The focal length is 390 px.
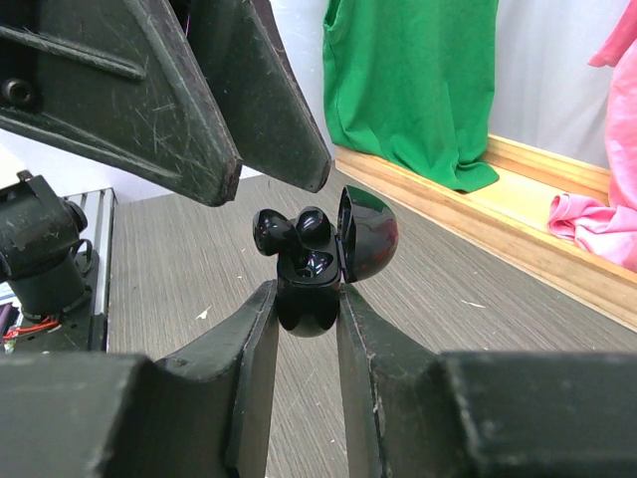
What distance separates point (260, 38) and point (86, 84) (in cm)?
5.7

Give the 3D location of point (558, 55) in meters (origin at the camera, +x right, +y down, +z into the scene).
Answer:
(0.395, -0.302, 0.622)

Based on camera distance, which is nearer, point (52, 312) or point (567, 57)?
point (52, 312)

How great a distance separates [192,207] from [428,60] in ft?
1.411

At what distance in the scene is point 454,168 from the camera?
2.103 feet

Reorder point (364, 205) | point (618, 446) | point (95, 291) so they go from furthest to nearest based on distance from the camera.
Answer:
point (95, 291) > point (364, 205) > point (618, 446)

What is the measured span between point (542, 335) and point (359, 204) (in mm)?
346

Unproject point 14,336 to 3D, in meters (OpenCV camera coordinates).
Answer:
(-0.307, 0.095, 0.398)

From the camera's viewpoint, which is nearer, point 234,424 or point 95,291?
point 234,424

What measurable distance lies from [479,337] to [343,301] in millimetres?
312

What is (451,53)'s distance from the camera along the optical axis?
0.603m

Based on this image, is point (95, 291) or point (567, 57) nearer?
point (95, 291)

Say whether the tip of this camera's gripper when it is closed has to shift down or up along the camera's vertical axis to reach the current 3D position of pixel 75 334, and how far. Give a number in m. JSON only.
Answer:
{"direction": "down", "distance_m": 0.075}

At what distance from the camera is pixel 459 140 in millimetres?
661

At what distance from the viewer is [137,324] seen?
1.372 feet

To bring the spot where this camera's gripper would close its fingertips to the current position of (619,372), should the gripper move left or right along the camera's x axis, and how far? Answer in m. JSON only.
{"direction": "right", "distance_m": 0.028}

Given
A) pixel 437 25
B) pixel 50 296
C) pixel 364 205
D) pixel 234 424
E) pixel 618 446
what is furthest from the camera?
pixel 437 25

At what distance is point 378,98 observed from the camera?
623mm

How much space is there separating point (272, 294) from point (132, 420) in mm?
90

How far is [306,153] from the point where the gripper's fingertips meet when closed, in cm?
5.1

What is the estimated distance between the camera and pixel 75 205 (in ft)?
1.331

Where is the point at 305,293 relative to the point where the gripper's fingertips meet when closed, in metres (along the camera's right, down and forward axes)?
(0.000, -0.003, -0.034)

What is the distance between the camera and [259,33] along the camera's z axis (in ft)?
0.427

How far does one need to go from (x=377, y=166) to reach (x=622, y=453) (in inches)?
23.91

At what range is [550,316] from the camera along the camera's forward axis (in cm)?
39.9

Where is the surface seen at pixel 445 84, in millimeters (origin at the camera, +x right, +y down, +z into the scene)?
(211, -253, 618)

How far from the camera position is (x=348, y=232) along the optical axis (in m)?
0.121
